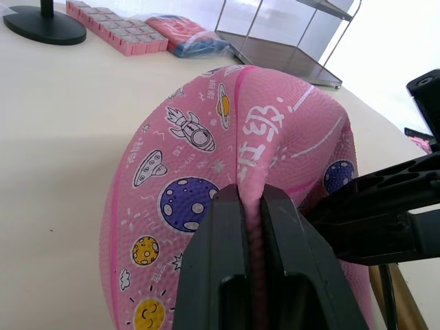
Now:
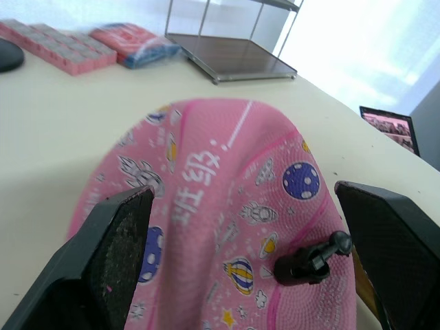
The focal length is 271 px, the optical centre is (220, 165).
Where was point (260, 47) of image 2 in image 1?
[306, 54]
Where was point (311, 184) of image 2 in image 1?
moved
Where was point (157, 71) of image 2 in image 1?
[203, 63]
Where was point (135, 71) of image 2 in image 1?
[183, 60]
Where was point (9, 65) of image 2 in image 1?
[72, 38]
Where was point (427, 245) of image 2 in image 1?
on the gripper
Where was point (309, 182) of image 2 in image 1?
moved
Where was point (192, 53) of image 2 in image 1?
[238, 50]
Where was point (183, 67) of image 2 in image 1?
[228, 62]
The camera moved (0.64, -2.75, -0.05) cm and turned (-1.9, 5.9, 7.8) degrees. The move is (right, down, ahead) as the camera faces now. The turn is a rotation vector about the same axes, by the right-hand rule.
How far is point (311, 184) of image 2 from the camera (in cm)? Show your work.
In image 1: it moved, so can't triangulate
Depth by eye ≈ 14.0 cm
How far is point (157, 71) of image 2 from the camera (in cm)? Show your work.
In image 1: (203, 63)
Lens distortion: small
Without the rotation = (203, 63) rotated by (1.9, -5.9, -7.8) degrees = (160, 56)
Disparity in y = 56 − 71 = -15 px
Pixels from centre = 56 − 165 = -109 px
Depth = (focal length × move down − pixels from centre × move ahead) ÷ disparity = (271 × (-2.75) − (-109) × (-0.05)) ÷ (-15) = (-745.25 − 5.45) ÷ (-15) = -750.7 ÷ (-15) = 50.0 cm
